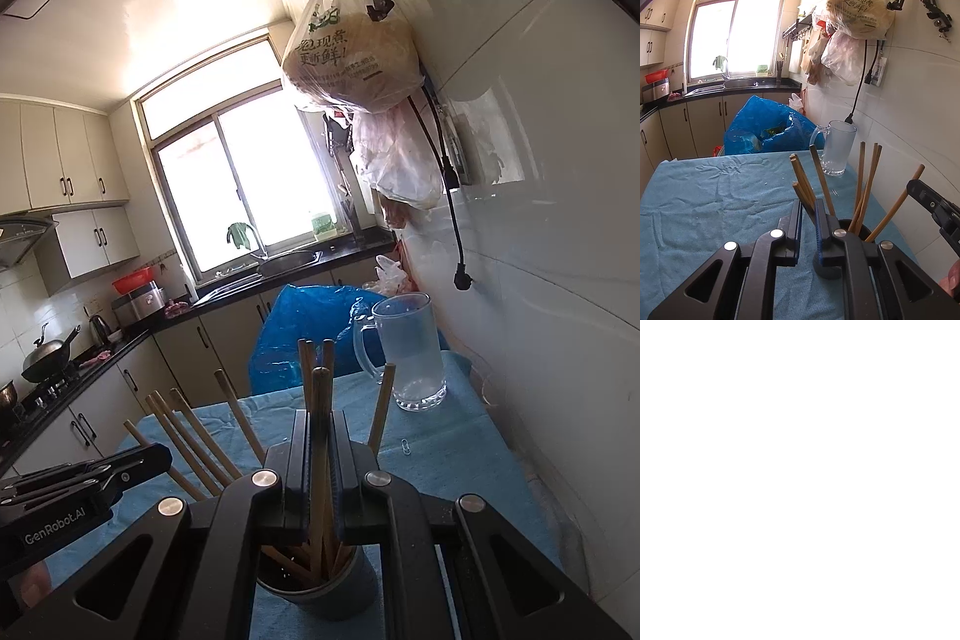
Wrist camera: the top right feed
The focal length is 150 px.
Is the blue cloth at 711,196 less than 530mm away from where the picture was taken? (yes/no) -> Yes
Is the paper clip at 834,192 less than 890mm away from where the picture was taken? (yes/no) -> Yes
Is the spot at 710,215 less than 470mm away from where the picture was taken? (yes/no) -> Yes
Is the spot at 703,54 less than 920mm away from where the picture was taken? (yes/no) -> No
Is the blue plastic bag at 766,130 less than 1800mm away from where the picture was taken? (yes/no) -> Yes
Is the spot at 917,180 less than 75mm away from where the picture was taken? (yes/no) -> No
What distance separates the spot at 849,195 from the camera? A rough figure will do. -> Estimated at 384mm.
